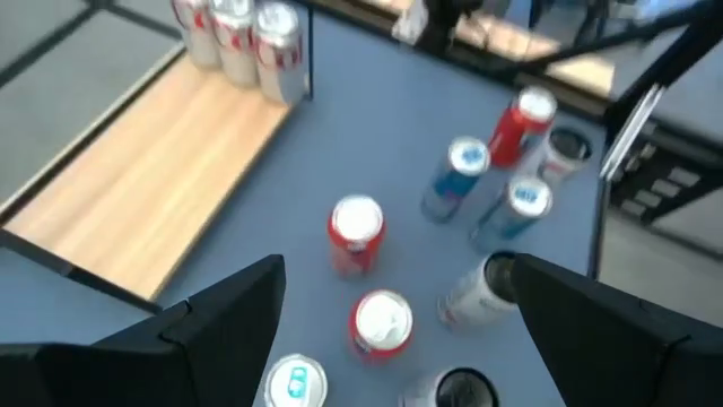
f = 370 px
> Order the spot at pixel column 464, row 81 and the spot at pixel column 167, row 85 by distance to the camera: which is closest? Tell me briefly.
The spot at pixel column 167, row 85 is nearer the lens.
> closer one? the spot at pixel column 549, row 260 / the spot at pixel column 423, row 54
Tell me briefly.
The spot at pixel column 549, row 260 is closest.
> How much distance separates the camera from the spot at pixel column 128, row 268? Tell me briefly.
Its depth is about 42.6 centimeters.
